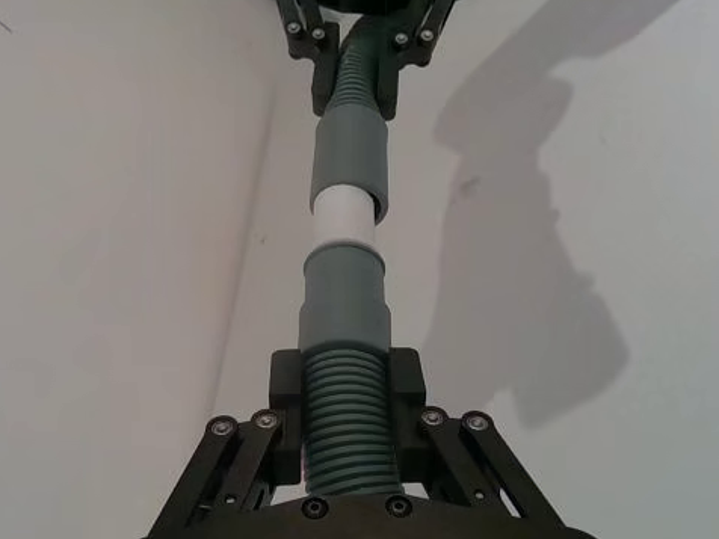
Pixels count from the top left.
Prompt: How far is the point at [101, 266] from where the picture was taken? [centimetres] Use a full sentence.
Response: In this image, the depth of the point at [101, 266] is roughly 53.8 cm.

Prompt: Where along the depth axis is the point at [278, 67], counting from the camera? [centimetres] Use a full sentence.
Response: The z-distance from the camera to the point at [278, 67] is 89.3 cm.

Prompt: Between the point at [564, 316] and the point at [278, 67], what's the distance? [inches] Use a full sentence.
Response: The point at [278, 67] lies at a distance from the point at [564, 316] of about 27.5 in.

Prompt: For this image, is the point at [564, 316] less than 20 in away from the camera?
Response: yep

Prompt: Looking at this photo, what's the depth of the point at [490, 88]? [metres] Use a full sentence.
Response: The z-distance from the camera to the point at [490, 88] is 0.486 m.

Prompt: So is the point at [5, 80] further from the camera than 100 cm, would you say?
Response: nope

